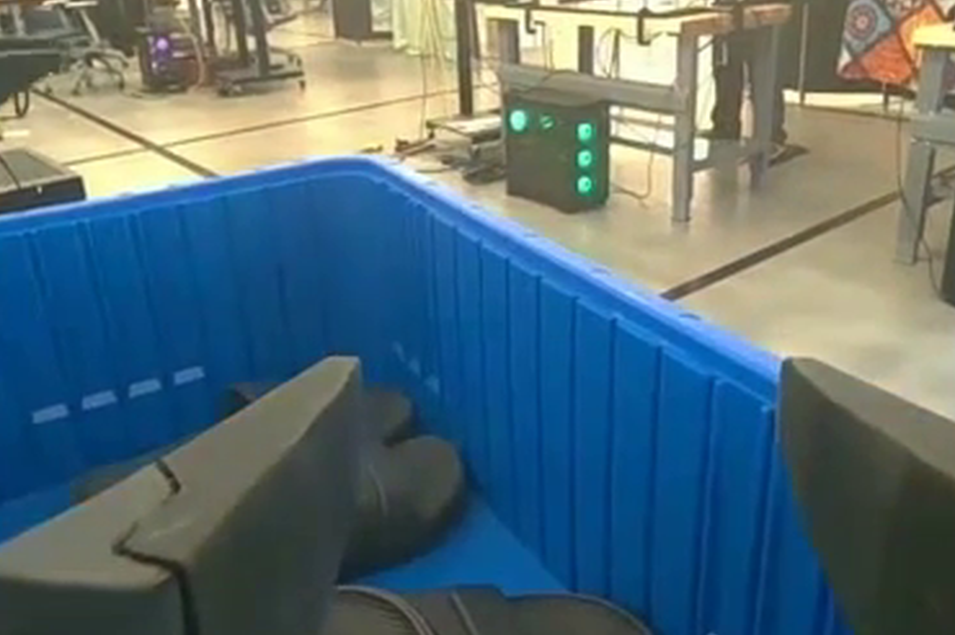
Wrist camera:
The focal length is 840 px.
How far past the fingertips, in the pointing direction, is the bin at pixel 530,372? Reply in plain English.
Looking down the gripper's axis, the fingertips are behind the bin at pixel 530,372 by 30.7 cm.
